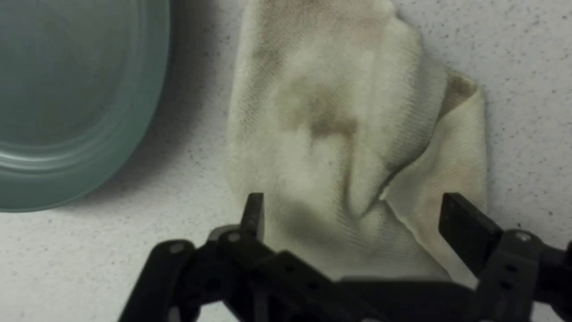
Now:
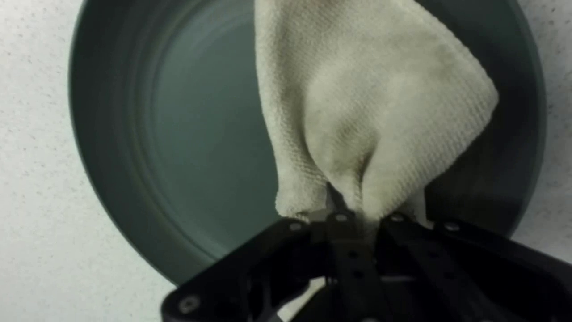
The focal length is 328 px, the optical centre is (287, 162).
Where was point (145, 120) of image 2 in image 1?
out of view
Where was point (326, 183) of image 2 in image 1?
moved
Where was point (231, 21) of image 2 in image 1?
out of view
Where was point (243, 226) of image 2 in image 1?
out of view
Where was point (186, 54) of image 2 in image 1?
out of view
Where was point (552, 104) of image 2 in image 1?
[229, 37]
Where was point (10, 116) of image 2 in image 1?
out of view
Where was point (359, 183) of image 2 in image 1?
moved
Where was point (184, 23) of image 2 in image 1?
out of view
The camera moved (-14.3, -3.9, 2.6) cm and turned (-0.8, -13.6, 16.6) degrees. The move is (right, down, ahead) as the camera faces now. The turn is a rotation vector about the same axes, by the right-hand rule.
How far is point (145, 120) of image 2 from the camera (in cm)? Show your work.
Same point in image 1: out of view, so can't triangulate
Depth by eye: about 22.2 cm
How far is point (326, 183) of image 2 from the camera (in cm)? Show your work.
Same point in image 1: it moved, so can't triangulate
Depth by eye: about 16.0 cm
